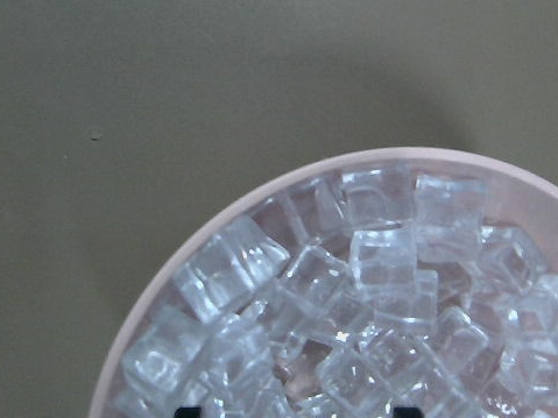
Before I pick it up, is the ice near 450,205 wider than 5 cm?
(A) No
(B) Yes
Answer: (A)
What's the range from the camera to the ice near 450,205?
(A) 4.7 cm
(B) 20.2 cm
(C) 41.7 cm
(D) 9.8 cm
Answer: (B)
